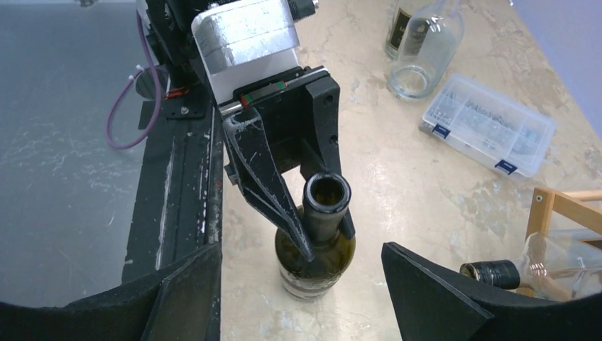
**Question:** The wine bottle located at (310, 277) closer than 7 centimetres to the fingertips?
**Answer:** no

